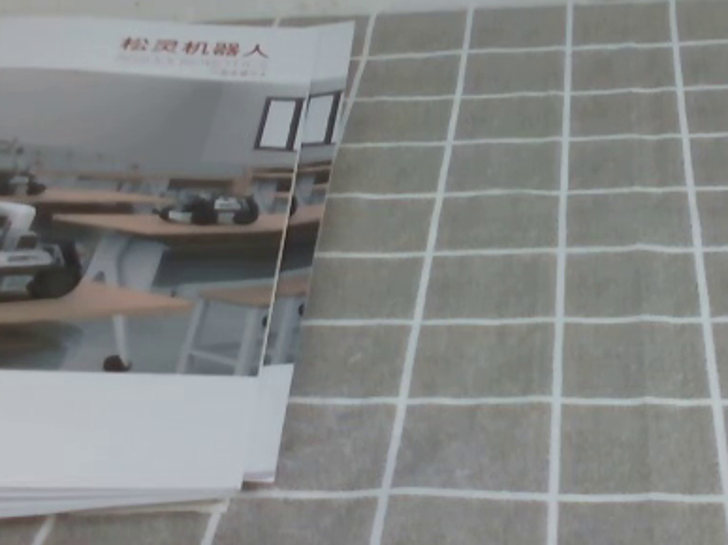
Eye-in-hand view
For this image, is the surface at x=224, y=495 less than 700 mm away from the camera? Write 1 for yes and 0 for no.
1

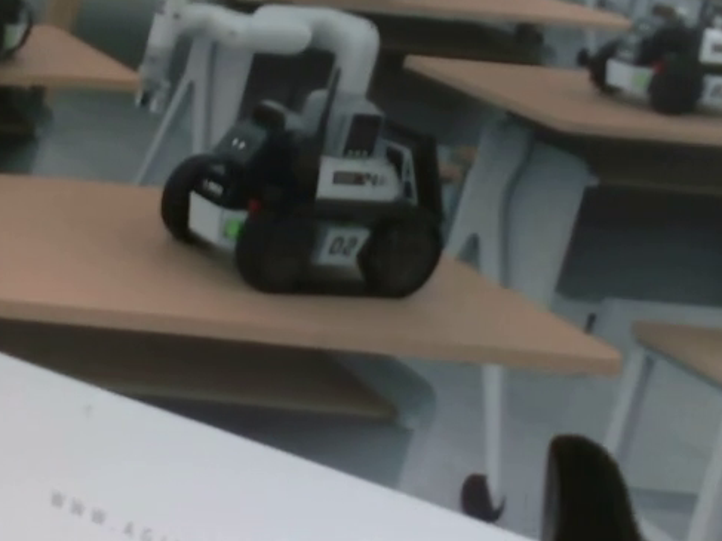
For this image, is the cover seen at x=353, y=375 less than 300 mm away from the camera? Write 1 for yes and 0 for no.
1

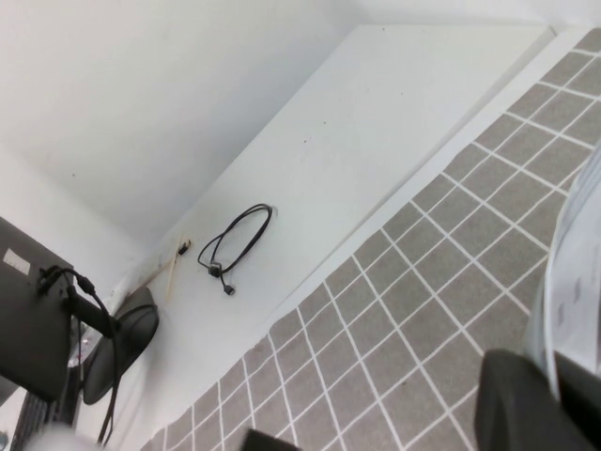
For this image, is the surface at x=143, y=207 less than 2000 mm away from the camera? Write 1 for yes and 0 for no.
1

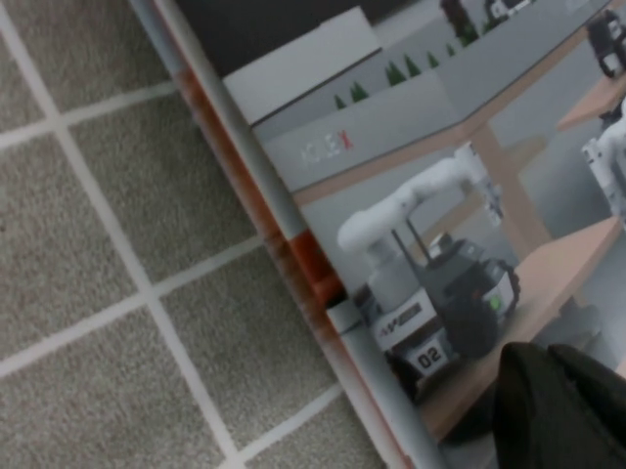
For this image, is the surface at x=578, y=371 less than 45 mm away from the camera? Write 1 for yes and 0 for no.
0

